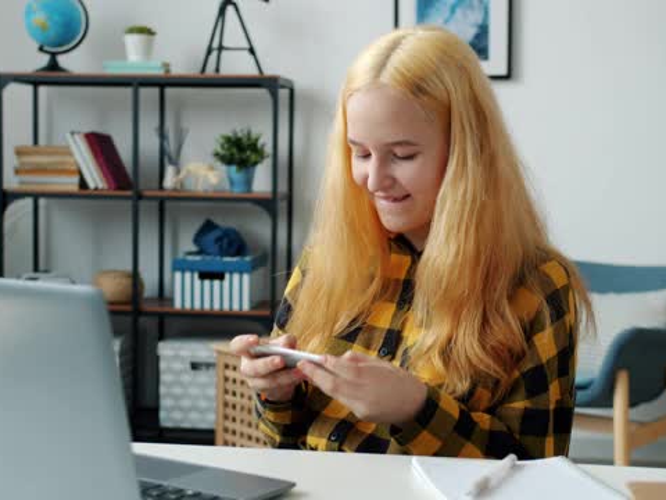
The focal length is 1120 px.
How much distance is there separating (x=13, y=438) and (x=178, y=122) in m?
3.42

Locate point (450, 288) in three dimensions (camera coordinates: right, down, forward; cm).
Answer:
(16, 5, 158)

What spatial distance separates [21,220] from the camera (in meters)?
4.46

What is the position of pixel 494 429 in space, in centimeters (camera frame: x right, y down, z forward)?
(22, 24, 150)

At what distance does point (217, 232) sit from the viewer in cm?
415

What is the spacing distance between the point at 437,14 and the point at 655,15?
790 mm

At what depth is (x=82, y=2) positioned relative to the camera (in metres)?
4.31

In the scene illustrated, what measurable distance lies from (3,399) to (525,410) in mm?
761

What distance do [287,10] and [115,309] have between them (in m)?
1.30

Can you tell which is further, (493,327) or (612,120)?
(612,120)

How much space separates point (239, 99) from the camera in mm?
4329

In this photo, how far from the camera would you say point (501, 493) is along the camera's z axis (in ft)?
4.05

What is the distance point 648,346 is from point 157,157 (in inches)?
78.4

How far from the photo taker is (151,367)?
4.41 m

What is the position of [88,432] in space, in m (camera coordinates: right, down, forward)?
(-0.21, 0.16, 0.97)

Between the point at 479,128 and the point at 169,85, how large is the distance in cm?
273

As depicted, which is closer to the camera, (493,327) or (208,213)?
(493,327)

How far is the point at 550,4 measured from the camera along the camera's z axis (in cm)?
415

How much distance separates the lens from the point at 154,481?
49.4 inches

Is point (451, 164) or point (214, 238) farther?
point (214, 238)

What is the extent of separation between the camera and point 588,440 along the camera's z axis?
420cm
